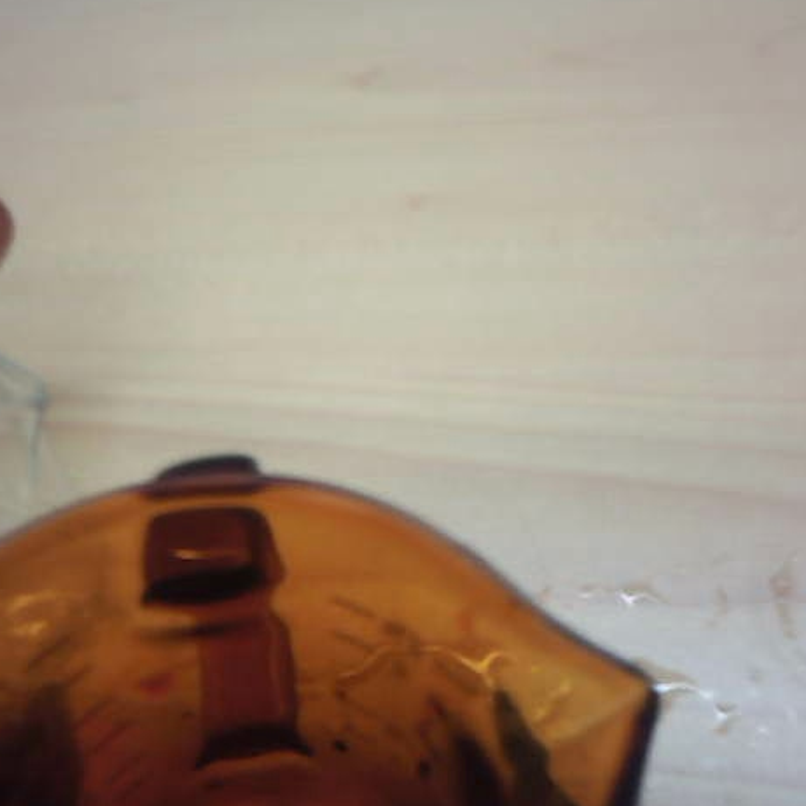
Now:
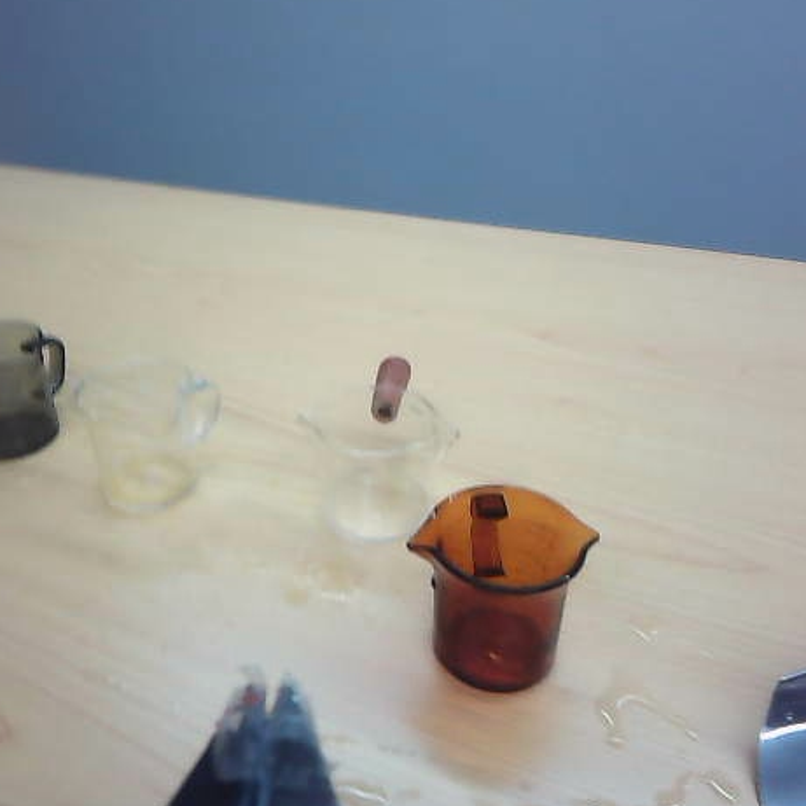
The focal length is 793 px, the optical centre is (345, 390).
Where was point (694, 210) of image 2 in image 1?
out of view
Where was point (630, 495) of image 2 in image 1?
[609, 404]
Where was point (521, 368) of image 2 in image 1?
[320, 156]
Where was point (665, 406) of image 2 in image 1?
[626, 161]
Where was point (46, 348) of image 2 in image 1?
out of view
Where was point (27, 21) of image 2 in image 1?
out of view
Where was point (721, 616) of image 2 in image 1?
out of view
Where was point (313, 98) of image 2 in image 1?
out of view
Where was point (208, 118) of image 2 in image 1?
out of view
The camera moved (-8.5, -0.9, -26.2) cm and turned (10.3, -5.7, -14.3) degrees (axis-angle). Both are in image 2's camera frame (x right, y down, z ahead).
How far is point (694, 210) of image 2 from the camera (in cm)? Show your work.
Match in image 1: out of view, so can't triangulate
Depth ≈ 93.7 cm
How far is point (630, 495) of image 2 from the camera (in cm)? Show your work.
Match in image 1: (609, 404)
Lens distortion: small
Corrected for the turn = (609, 404) rotated by (-10.3, 5.7, 14.3) degrees = (677, 631)
Disparity in y = 631 − 495 = 136 px
Pixels from centre = 631 − 390 = 241 px
Depth = (focal length × move down − pixels from centre × move ahead) ÷ disparity = (793 × (-0.9) − 241 × (-26.2)) ÷ 136 = (-713.7 − (-6314.2)) ÷ 136 = 5600.5 ÷ 136 = 41.2 cm
